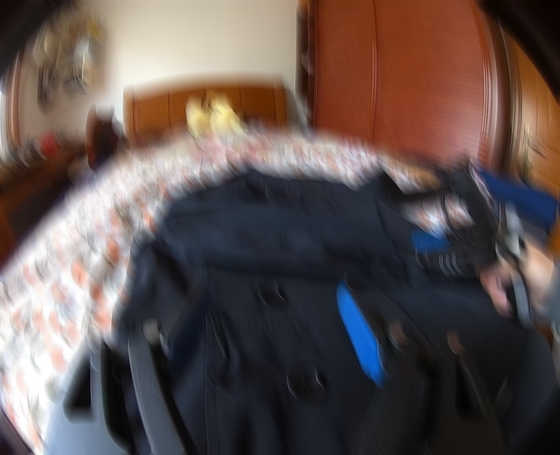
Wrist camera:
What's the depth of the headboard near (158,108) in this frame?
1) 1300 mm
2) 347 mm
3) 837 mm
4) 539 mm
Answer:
1
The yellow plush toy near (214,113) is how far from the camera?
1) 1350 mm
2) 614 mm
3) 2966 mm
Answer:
1
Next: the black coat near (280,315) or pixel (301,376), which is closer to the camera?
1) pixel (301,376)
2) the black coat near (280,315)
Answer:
1
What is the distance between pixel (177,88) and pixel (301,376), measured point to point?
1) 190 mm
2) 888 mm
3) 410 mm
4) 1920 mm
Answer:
4
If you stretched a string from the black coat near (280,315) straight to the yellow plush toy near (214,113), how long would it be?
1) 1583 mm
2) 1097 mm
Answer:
1
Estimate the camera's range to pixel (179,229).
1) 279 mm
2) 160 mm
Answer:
1
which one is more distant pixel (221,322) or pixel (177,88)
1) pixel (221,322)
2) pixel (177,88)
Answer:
2
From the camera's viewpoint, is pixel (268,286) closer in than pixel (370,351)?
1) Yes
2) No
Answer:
2
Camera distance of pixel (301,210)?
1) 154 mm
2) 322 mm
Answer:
2
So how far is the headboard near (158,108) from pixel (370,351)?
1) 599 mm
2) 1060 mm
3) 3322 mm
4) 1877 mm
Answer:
4
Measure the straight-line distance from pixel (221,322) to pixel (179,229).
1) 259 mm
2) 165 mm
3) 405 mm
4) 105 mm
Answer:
2
